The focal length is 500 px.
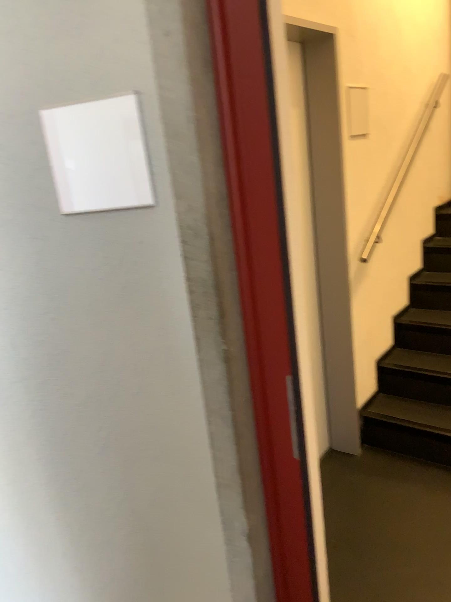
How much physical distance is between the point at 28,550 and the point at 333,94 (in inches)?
79.8

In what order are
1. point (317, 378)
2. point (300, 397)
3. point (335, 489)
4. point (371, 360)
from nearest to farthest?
point (300, 397) < point (335, 489) < point (317, 378) < point (371, 360)

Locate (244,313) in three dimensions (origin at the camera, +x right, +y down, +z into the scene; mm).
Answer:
(43, 40, 1092)

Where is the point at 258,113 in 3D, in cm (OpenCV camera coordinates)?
(7, -36, 99)

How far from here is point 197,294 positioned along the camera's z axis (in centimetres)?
100

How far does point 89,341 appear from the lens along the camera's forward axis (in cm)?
114

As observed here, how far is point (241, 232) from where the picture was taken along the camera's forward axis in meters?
1.04

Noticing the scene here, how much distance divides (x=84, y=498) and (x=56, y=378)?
0.34 metres

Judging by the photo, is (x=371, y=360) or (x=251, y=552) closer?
(x=251, y=552)

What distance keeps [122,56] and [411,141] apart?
8.18ft

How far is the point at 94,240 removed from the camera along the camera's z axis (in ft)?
3.49

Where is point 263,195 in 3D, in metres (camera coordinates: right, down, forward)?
(0.08, -0.20, 1.03)

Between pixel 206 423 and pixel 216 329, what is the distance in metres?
0.22

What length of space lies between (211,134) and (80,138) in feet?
0.87

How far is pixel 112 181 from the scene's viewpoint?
3.32 feet

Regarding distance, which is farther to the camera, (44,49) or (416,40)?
(416,40)

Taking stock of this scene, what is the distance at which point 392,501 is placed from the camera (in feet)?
7.34

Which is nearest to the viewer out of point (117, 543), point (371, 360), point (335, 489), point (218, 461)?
point (218, 461)

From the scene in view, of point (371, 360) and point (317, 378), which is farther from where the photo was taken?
point (371, 360)

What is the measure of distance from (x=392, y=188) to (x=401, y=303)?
0.70 meters

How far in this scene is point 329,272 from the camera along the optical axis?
7.89 ft

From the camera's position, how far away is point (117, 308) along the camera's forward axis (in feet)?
3.60

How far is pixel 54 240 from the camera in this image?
1.09 metres
